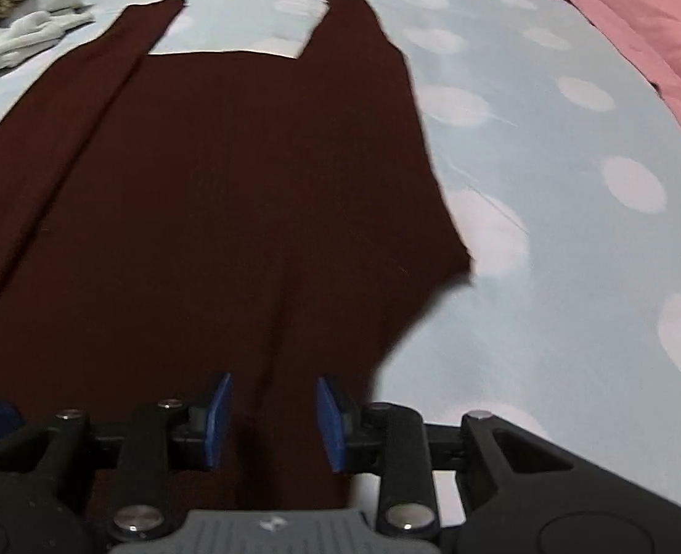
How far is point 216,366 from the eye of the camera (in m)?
0.214

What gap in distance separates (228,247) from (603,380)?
229mm

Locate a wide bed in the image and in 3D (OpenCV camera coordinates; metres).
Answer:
[561,253], at (0.145, -0.015, 0.278)

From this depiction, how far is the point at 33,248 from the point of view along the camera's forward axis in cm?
25.4

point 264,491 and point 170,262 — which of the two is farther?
point 170,262

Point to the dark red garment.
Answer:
(185,204)

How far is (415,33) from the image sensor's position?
47.5cm

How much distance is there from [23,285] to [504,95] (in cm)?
42.7

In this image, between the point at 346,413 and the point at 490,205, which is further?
the point at 490,205

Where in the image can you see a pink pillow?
(666, 44)

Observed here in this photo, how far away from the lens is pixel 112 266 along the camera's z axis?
249 mm

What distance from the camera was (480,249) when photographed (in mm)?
276

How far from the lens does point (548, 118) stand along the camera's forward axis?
1.240ft

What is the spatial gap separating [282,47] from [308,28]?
6.0 centimetres

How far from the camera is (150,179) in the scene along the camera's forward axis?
11.64 inches

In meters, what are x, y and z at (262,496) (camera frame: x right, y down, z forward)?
(-0.031, 0.094, 0.181)

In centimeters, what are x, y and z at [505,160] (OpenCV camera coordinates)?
(12.8, -8.8, 33.2)

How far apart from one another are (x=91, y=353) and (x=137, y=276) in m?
0.054

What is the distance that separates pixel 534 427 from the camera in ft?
0.681

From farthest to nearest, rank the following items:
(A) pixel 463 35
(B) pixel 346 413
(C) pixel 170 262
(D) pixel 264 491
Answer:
(A) pixel 463 35
(C) pixel 170 262
(D) pixel 264 491
(B) pixel 346 413
